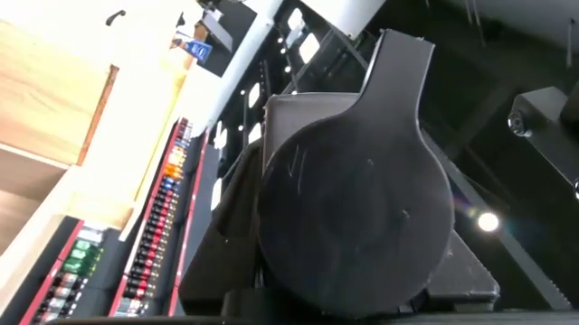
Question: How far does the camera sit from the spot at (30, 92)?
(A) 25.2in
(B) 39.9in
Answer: A

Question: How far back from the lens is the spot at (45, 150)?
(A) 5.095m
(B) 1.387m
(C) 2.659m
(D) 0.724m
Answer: D

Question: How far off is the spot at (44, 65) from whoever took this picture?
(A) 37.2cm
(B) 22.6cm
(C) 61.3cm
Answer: C

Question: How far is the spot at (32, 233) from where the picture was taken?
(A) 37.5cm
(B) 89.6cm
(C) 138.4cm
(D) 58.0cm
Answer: D

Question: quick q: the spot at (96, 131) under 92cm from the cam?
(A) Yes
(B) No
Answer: A

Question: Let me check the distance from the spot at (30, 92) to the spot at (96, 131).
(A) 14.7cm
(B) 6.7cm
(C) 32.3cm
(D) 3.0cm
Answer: A

